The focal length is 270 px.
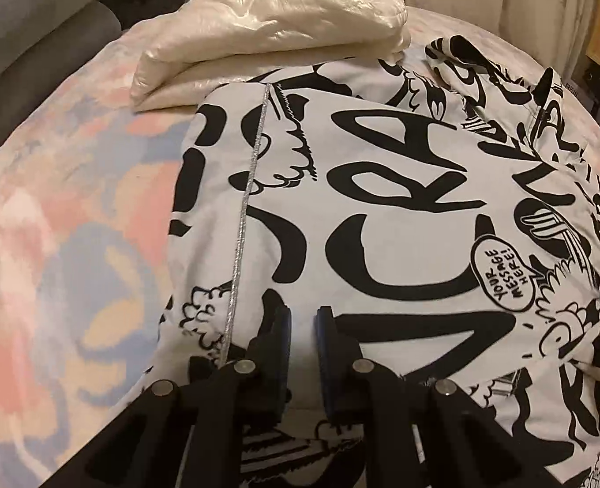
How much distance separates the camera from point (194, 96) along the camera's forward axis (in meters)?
0.24

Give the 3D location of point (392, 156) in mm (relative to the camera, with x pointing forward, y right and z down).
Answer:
(182, 67, -64)

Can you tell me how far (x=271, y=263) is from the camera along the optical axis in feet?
0.44

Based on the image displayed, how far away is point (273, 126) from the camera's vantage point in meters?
0.18

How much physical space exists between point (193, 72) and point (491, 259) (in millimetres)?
314

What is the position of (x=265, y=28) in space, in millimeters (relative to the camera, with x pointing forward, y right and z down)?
(190, -33, -198)

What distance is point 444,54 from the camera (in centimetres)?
30.3

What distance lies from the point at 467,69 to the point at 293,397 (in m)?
0.45

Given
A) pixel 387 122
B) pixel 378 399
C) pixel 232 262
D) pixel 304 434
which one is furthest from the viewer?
pixel 387 122

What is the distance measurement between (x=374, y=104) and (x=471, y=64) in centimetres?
26.3

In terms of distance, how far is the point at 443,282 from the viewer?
13.1 cm

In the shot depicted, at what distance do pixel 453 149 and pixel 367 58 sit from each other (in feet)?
0.44

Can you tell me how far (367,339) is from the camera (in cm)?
11.6

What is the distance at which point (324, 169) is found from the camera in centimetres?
17.1

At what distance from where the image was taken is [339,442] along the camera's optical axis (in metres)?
0.10

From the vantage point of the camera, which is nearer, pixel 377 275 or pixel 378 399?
pixel 378 399

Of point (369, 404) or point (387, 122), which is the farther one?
point (387, 122)

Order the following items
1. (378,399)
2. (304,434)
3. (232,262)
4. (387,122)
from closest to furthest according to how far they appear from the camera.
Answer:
(378,399), (304,434), (232,262), (387,122)

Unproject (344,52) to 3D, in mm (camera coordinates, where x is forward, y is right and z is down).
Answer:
(227, 45, -198)

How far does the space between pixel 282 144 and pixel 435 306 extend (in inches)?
5.46

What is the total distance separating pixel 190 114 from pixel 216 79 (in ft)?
0.15

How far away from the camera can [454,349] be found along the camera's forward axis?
10.8cm

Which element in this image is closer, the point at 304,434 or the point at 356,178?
the point at 304,434
